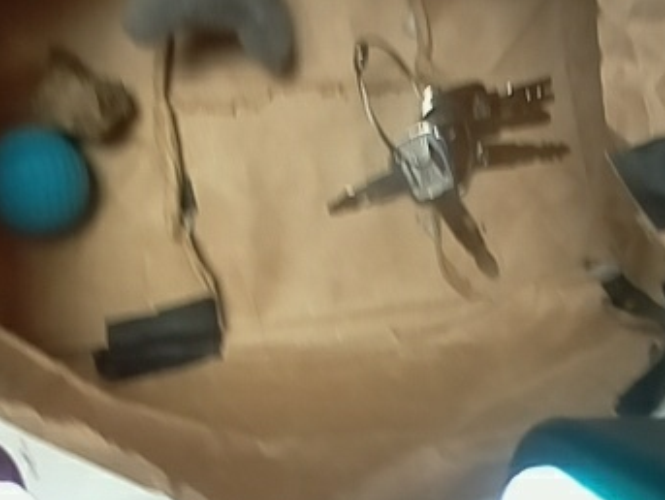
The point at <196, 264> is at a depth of 251 mm.
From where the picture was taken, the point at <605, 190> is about 244 mm away.
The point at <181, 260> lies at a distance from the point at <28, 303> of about 68 mm.
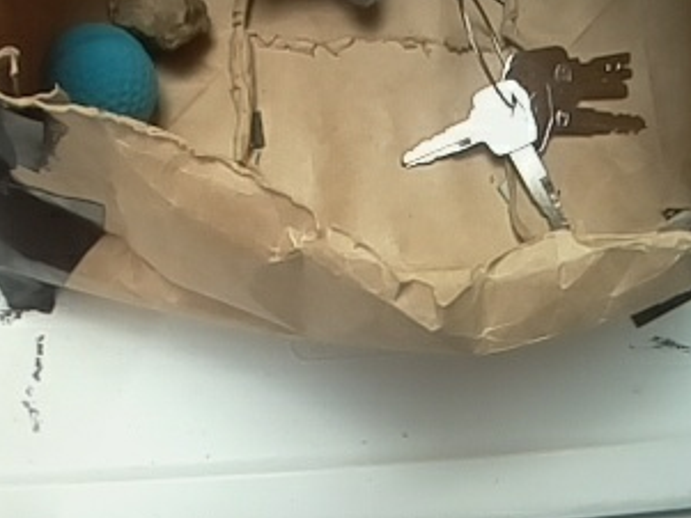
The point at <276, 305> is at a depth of 182 mm.
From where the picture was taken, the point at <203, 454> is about 273 mm away.
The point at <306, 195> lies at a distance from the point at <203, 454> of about 104 mm.
